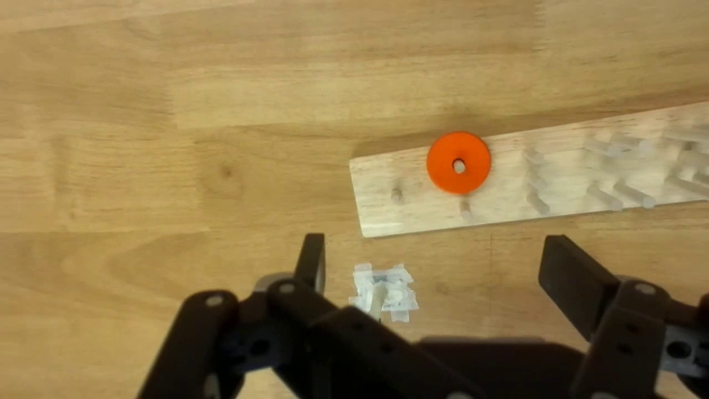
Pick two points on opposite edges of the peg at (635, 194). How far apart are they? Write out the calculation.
Actual span ≈ 2.6 cm
Edges: (615, 183), (654, 205)
Span in pixels = √((654 - 615)² + (205 - 183)²) = 45 px
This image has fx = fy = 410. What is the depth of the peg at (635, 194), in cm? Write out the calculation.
Depth = focal length × actual span / span in pixels = 410 × 2.6 / 45 = 23.7 cm
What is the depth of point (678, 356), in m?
0.113
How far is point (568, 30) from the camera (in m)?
0.233
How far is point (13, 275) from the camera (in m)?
0.356
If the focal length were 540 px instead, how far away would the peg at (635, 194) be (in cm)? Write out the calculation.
Depth = focal length × actual span / span in pixels = 540 × 2.6 / 45 = 31.2 cm
